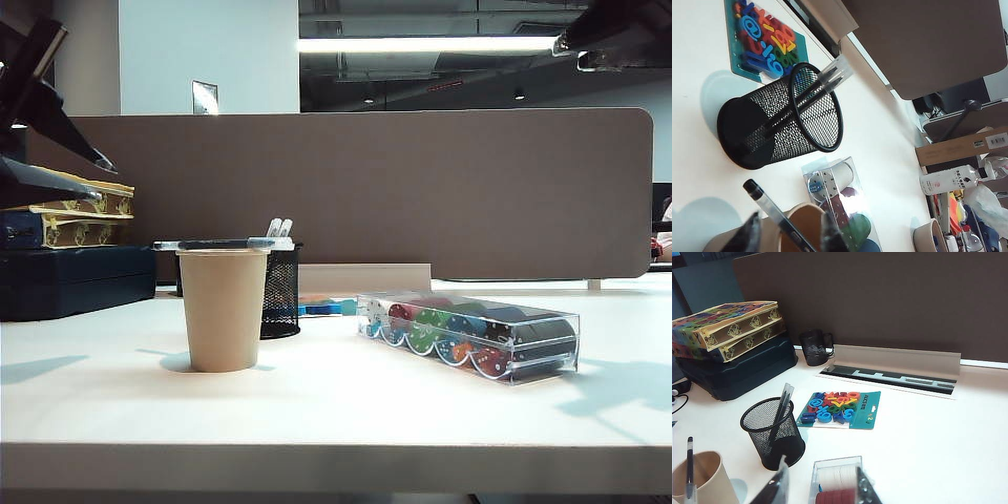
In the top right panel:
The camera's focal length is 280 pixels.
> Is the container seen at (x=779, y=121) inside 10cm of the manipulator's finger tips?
No
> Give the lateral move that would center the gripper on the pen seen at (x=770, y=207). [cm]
Left by 2.0cm
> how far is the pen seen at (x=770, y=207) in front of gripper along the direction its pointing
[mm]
53mm
